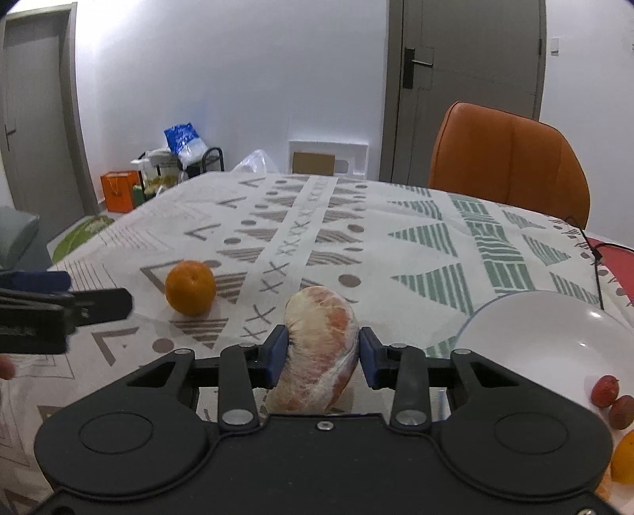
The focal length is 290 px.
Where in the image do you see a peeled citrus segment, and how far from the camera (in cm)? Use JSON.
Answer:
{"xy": [320, 348], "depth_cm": 12.0}

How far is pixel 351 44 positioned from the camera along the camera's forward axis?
124.8cm

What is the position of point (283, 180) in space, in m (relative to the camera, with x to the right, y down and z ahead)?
(-0.068, -0.131, 0.463)

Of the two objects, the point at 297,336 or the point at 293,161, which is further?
the point at 293,161

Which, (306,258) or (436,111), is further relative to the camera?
(436,111)

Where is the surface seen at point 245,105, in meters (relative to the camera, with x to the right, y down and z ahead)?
(-0.479, -0.933, 1.556)

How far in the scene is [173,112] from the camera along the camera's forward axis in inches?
64.63

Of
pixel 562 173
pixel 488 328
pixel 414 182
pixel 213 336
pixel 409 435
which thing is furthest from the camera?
pixel 414 182

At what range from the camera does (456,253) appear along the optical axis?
0.942ft

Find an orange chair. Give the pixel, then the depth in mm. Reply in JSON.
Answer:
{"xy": [507, 158], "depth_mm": 605}

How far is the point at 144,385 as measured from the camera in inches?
2.71

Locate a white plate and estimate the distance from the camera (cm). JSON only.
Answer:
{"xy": [547, 344], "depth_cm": 16.8}

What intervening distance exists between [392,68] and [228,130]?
41.30 inches

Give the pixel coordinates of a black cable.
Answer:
(594,253)

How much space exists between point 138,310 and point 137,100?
7.342 feet

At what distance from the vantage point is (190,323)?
8.22 inches

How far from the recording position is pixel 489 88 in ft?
3.895

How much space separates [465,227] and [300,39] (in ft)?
5.047

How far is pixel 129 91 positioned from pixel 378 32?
1.790 m

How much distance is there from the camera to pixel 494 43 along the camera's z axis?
1.038 meters

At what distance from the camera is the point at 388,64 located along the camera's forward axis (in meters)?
1.266
